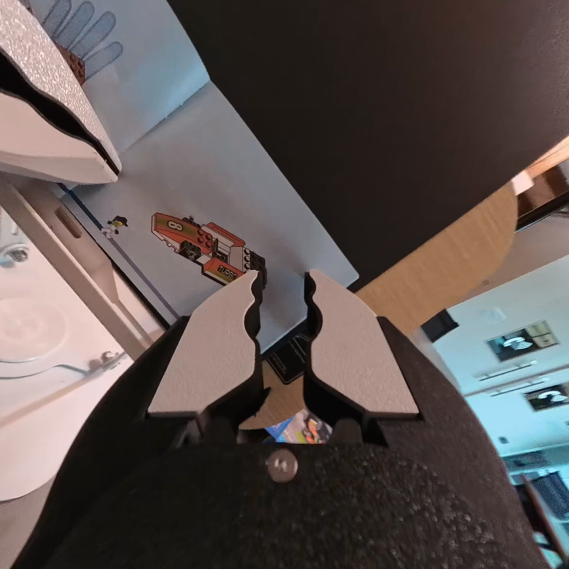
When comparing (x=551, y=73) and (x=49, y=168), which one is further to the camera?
(x=551, y=73)

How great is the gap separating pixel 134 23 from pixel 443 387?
192mm

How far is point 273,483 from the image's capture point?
0.046 m

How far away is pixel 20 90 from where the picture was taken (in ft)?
0.310

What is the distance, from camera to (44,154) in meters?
0.098

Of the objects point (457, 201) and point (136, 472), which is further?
point (457, 201)

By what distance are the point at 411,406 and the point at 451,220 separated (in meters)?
0.120

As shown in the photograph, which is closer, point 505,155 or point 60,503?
point 60,503

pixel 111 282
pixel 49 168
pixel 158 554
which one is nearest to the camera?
pixel 158 554

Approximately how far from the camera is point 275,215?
13.7 centimetres

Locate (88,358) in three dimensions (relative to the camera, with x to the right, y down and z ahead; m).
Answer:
(-0.198, 0.075, 0.249)

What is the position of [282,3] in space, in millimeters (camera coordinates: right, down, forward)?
(-1, -141, 128)

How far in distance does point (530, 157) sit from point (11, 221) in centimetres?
37.8

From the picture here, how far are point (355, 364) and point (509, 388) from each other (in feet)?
19.172

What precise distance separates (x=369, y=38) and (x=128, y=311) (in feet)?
0.620

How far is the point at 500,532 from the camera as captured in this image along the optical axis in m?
0.044

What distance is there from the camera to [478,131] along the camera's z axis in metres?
0.139

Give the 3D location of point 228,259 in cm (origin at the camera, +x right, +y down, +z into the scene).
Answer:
(-3.1, -1.4, 13.9)

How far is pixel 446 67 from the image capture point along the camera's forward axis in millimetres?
136

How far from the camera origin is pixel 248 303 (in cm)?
10.1

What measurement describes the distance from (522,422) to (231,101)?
21.092ft

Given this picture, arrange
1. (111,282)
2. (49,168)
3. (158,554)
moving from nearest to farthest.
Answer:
(158,554), (49,168), (111,282)

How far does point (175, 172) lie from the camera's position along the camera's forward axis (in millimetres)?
132
